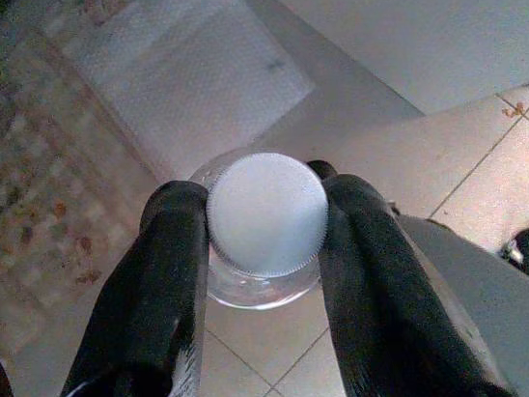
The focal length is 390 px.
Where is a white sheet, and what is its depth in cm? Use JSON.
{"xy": [183, 70], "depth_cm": 62.3}
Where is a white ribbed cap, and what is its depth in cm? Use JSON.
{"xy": [266, 213], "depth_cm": 8.6}
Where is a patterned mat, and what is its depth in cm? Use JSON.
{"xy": [10, 186], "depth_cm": 68.8}
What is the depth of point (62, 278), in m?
0.686
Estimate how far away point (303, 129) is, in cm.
60.4
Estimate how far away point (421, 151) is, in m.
0.591
